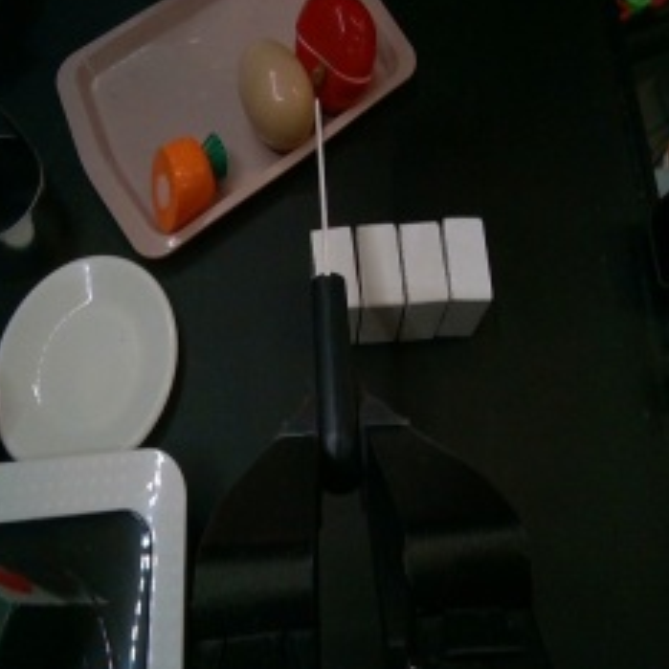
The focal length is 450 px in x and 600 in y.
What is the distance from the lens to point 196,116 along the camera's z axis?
12.74 inches

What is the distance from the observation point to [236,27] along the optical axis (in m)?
0.352

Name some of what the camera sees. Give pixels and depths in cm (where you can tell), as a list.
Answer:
- paring knife (323, 251)
- white plate (78, 351): 26.1 cm
- pink tray (127, 150): 31.5 cm
- white knife block (406, 282)

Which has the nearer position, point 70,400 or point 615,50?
point 70,400

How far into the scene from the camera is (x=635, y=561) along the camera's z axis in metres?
0.240

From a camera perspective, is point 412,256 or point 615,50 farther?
point 615,50

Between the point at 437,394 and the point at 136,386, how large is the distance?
0.176 meters

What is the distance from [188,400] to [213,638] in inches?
7.99

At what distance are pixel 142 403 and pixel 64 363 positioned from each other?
0.054 meters

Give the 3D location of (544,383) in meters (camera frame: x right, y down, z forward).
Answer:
(0.125, 0.022, 0.270)

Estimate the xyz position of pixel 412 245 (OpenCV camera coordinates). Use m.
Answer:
(0.044, -0.038, 0.256)

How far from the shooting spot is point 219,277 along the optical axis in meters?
0.286

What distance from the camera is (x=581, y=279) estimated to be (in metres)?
0.291

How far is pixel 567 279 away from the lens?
0.291 meters

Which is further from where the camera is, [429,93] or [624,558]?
[429,93]

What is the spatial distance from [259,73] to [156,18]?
115mm

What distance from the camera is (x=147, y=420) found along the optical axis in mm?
245

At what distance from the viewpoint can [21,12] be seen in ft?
1.173
